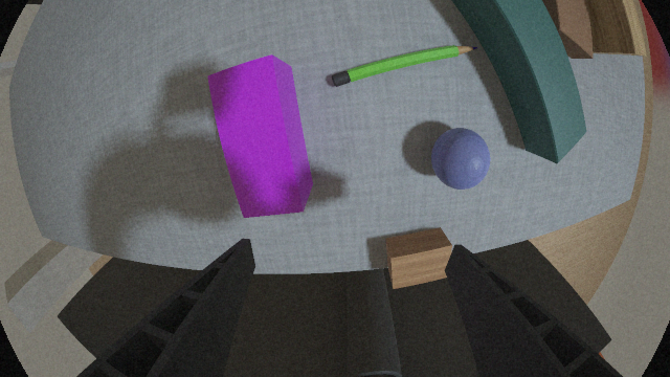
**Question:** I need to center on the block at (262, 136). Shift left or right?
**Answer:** Left, judging by the image.

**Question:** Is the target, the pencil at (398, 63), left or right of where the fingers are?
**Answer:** Right, that's it.

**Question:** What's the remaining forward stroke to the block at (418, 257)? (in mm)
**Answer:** I'd say 50 millimetres.

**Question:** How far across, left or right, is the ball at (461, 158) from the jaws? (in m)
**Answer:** That's 0.06 metres right.

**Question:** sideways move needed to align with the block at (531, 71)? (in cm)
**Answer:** It comes to 11 centimetres right.

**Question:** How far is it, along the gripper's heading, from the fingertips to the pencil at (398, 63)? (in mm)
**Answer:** Around 70 millimetres to go.

